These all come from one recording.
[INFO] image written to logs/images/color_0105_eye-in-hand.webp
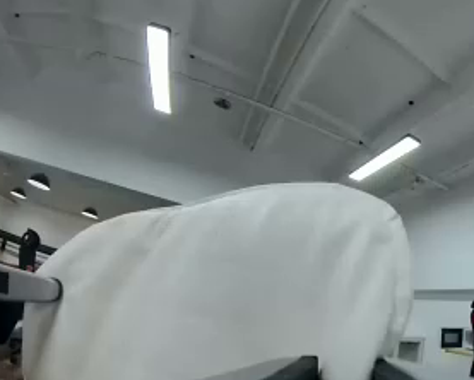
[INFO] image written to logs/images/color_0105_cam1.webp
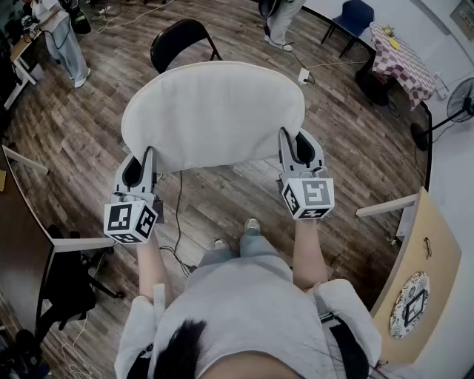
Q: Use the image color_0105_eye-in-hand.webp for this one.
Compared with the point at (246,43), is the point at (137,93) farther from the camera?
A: yes
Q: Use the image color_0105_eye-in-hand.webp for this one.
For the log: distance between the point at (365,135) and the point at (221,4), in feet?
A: 7.8
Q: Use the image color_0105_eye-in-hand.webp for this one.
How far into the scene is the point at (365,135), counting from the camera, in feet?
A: 10.8
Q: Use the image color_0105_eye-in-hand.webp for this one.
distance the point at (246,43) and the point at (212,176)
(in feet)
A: 6.6
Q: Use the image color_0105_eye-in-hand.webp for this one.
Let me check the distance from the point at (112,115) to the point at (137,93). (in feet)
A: 1.8
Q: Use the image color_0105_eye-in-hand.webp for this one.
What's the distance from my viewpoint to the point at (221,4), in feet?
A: 8.2
